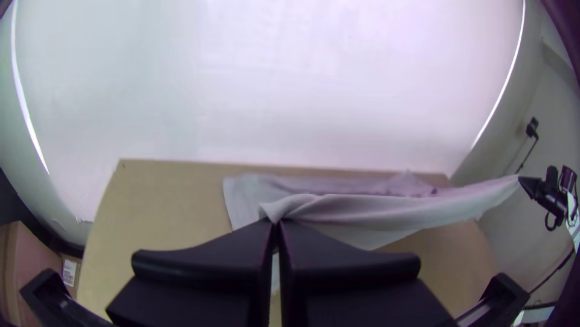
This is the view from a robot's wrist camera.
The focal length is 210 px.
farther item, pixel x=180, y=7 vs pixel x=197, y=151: Pixel x=197, y=151.
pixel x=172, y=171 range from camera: 17.6 inches.
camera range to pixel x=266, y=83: 16.4 inches.
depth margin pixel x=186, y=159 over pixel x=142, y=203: 5.5 inches.
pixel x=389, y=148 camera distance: 24.3 inches.
